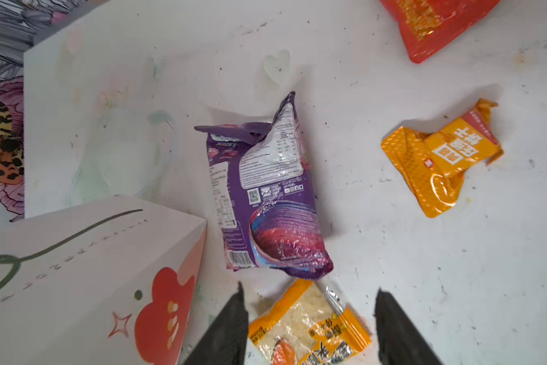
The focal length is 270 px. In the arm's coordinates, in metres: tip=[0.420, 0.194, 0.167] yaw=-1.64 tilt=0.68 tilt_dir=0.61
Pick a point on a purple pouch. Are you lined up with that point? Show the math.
Purple pouch: at (265, 190)
Going straight down, the gripper lands at: (390, 223)
Error right in the picture ≈ -0.094 m
Error up in the picture ≈ 0.028 m
Picture right, in the arm's axes = (cos(yaw), sin(yaw)) = (cos(-1.64), sin(-1.64)) = (-0.069, -0.998)
Picture up, in the arm's axes = (-sin(yaw), cos(yaw)) = (0.998, -0.069)
Move = error right × picture right + error up × picture up = -0.094 × (-0.069, -0.998) + 0.028 × (0.998, -0.069) = (0.034, 0.092) m
Target = tip + move = (0.420, 0.194) + (0.034, 0.092) = (0.454, 0.286) m
Distance to move = √(0.034² + 0.092²) = 0.098 m
Lined up (within 0.02 m)? 0.098 ≥ 0.02, so no
